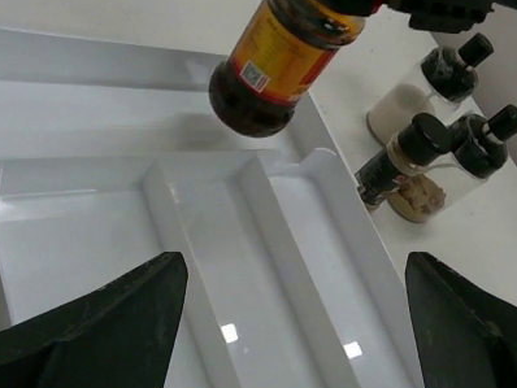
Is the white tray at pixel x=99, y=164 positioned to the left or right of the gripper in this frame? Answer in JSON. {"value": "left"}
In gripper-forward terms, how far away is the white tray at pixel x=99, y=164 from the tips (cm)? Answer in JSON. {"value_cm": 13.3}
